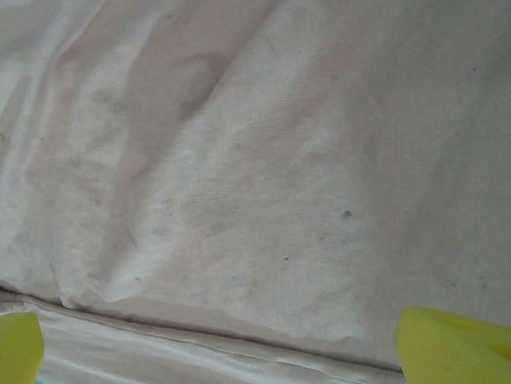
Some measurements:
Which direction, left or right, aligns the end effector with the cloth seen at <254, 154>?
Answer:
right
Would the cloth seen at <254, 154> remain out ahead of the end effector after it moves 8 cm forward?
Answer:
yes
